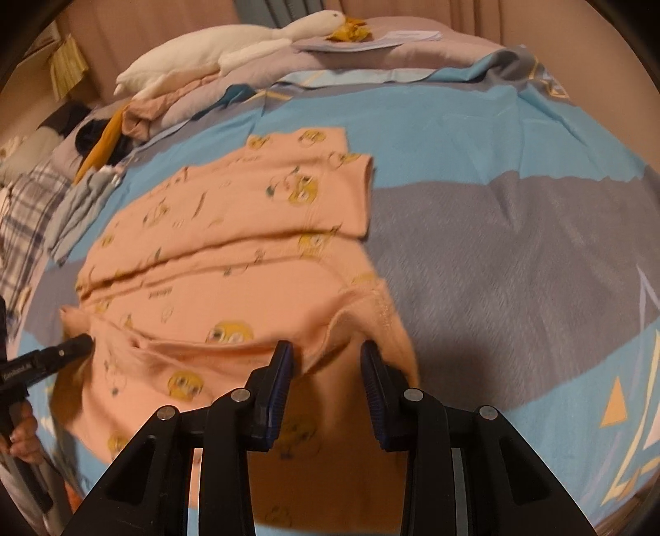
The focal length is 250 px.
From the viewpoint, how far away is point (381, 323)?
120 millimetres

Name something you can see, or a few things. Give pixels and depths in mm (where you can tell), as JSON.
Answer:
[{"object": "white plush goose", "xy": [223, 58]}, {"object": "garment", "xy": [248, 215], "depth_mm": 187}]

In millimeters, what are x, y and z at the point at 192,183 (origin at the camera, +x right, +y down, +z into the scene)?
(-154, -113, 242)

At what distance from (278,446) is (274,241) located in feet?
0.423

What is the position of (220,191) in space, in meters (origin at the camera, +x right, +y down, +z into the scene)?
(-0.103, -0.087, 0.215)

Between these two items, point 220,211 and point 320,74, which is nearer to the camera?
point 220,211

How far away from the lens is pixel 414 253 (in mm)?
148

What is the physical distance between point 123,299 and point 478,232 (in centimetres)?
30.0

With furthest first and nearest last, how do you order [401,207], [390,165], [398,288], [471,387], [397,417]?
[390,165]
[401,207]
[398,288]
[471,387]
[397,417]

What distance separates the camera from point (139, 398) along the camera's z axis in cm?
12.6

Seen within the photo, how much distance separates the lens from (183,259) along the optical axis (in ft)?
0.605

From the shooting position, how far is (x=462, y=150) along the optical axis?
0.192 metres

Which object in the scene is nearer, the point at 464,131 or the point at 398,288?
the point at 398,288

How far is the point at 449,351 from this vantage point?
0.113 meters

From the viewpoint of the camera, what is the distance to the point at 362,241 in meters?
0.160

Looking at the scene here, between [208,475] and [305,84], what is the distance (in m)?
0.511

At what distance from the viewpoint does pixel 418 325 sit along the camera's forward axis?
0.409ft

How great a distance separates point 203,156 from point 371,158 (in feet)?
0.825
